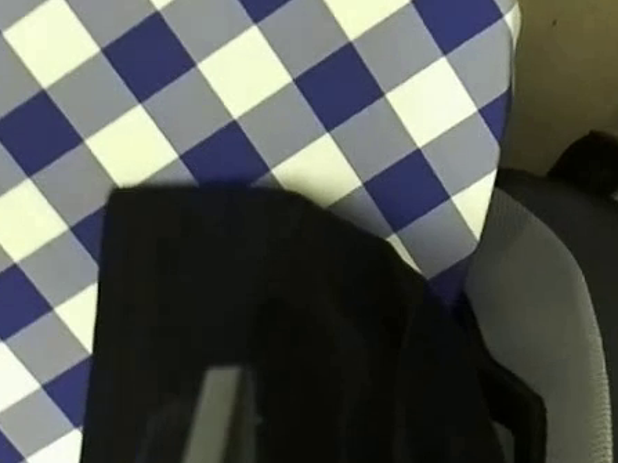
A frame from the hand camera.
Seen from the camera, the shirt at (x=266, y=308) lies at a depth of 66.7 centimetres.
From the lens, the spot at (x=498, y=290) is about 72.1 centimetres away.
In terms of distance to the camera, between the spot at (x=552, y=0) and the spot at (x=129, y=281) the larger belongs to the spot at (x=552, y=0).
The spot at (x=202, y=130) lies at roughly 65.8 centimetres from the camera.
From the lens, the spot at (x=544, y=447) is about 49.2 centimetres away.
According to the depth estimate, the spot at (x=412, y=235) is 68.0 centimetres from the camera.
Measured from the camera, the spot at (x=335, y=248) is 61.4 centimetres away.
